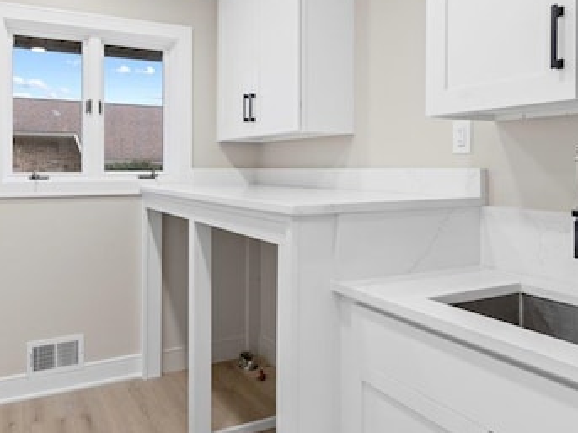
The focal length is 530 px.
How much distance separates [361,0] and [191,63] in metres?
1.14

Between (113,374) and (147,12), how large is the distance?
209cm

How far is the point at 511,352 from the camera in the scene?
1165 mm

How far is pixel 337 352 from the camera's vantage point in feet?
5.58

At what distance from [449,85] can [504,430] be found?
950 millimetres

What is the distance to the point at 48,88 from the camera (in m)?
2.81

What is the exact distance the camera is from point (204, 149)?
3178 mm

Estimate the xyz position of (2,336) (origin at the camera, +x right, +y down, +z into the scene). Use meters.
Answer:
(-1.49, 0.62, 2.66)

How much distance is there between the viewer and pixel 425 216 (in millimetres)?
1816

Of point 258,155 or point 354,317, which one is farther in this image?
point 258,155

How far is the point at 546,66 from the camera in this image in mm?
1371

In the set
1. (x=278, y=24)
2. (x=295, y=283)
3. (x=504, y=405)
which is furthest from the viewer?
(x=278, y=24)

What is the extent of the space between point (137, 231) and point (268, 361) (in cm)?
114

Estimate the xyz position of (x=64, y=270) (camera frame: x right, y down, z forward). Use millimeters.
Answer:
(-1226, 291, 2797)

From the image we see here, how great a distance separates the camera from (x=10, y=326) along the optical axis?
2.68m

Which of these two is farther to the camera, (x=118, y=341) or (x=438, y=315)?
(x=118, y=341)

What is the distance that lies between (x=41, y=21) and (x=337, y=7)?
1.55 m

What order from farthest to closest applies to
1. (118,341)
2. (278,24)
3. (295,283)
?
(118,341) > (278,24) > (295,283)

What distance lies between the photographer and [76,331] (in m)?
2.86

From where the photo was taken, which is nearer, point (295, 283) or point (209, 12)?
point (295, 283)

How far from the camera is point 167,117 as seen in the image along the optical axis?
125 inches

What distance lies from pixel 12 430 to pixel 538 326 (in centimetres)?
224

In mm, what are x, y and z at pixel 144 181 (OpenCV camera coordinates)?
(-848, -209, 2990)
